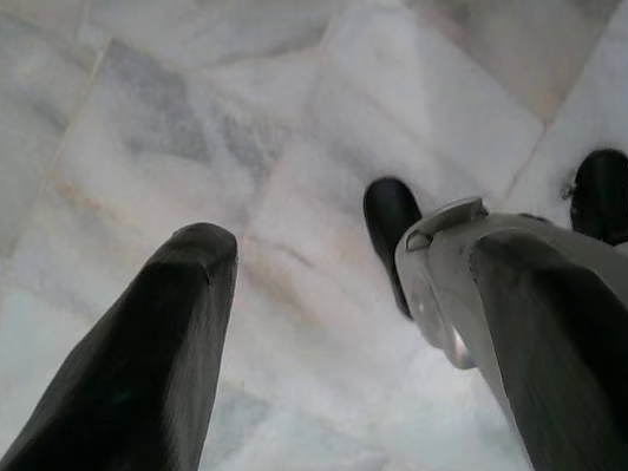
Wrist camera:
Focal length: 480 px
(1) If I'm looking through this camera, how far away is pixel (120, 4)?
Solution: Around 61.4 cm.
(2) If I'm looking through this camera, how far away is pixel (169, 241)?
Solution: Around 9.0 cm.
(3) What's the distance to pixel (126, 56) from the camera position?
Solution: Around 62.3 cm.
